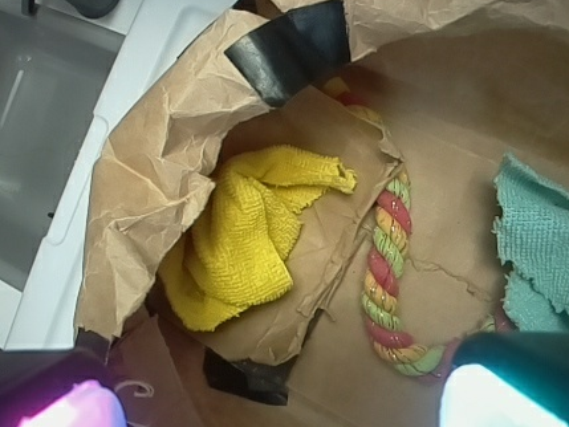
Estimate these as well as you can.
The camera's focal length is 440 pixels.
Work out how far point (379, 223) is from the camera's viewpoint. That's 0.211 metres.
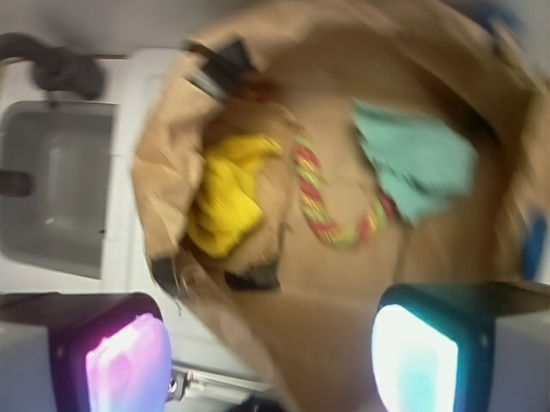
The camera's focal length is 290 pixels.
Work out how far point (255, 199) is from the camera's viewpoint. That's 0.256 metres.
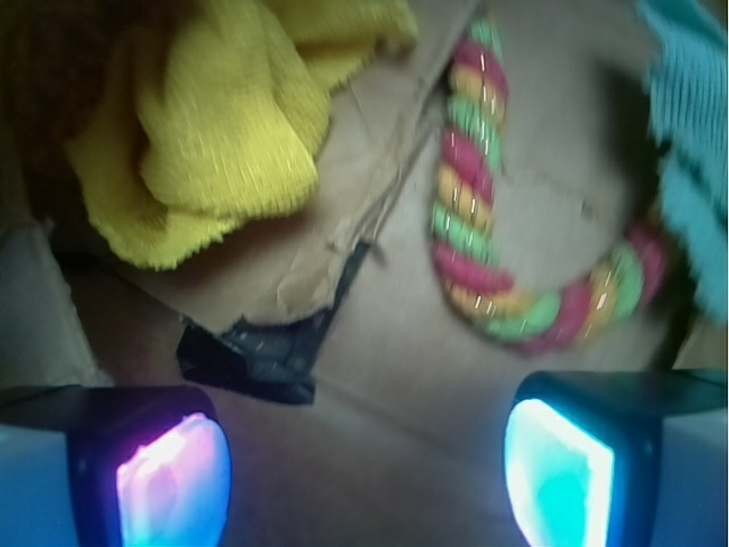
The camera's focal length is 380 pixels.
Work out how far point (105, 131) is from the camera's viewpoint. That's 0.095 metres.
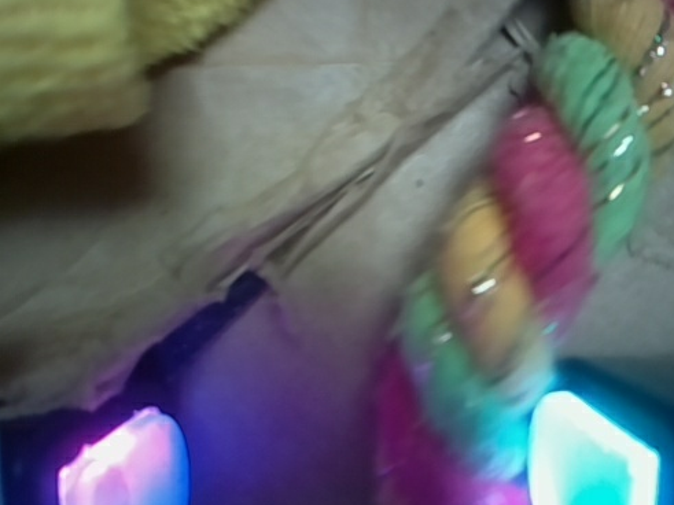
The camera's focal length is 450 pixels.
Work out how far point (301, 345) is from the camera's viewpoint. That's 0.061 metres.
